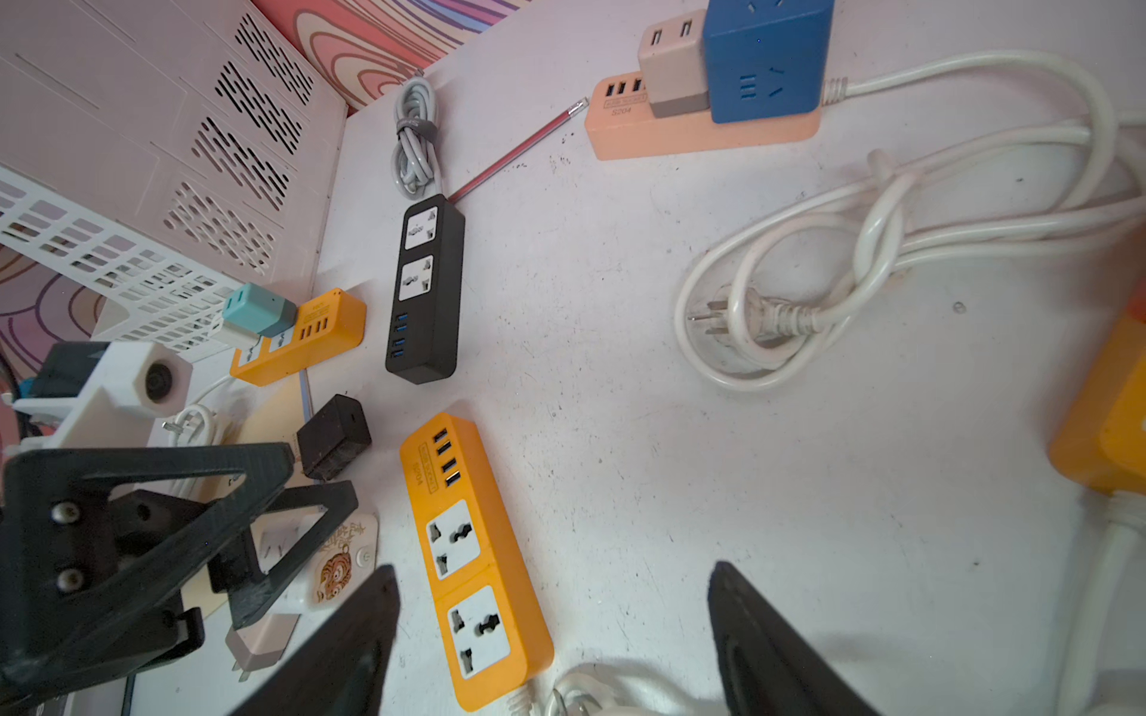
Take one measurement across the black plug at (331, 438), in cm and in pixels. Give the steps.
Physical size ~ 5.2 cm
Edges: (311, 416), (352, 460)
Apparent size = sqrt((352 - 311)**2 + (460 - 416)**2) = 60 px
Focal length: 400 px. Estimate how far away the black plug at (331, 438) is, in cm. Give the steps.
Depth = focal length * physical size / apparent size = 400 * 5.2 / 60 = 34.7 cm
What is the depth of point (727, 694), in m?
0.087
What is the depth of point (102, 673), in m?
0.155
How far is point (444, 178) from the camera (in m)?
0.432
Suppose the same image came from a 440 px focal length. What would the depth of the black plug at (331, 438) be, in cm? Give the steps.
Depth = focal length * physical size / apparent size = 440 * 5.2 / 60 = 38.1 cm
